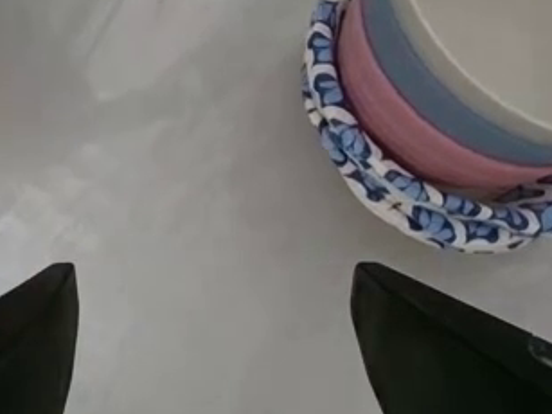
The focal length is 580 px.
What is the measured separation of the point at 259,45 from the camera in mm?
344

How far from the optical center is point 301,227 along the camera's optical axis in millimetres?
308

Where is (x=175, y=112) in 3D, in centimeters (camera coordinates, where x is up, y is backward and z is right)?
(5.1, -30.7, -5.4)

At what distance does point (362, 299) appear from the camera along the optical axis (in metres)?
0.108

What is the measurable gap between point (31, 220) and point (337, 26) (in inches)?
6.54

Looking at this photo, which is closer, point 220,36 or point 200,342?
point 200,342

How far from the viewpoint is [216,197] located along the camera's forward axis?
29.7 centimetres

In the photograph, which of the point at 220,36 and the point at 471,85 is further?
the point at 220,36

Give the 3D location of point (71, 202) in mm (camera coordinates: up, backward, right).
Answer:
(2, -267, -98)

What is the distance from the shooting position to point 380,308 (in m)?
0.100

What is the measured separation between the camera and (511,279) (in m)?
0.342

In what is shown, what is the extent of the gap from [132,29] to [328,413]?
0.731ft

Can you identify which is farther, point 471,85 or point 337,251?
point 337,251

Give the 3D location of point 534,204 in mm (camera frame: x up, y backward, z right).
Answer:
(1, -255, 100)

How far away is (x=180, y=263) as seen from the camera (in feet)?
0.908

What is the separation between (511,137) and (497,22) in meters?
0.089

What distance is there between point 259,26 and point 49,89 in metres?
0.133

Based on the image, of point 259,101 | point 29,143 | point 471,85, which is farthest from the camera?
point 259,101

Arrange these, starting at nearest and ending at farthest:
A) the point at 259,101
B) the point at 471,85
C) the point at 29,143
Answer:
1. the point at 471,85
2. the point at 29,143
3. the point at 259,101

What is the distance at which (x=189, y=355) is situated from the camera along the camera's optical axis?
0.262m

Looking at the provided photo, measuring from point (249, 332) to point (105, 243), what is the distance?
7.9 cm

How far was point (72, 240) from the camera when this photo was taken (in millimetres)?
261

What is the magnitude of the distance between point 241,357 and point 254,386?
14mm
